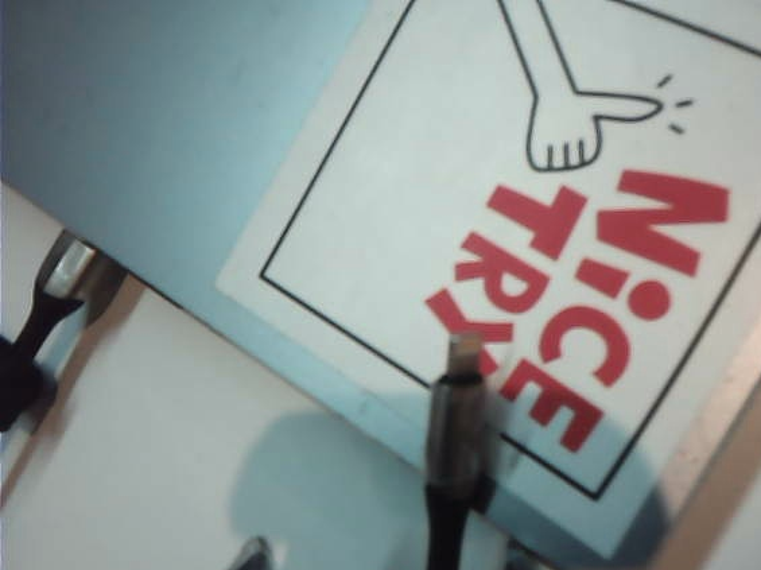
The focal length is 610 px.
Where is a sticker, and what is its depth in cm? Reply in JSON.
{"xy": [565, 229], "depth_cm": 10.6}
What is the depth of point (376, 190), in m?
0.118
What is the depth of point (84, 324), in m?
0.162
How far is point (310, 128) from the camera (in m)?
0.124
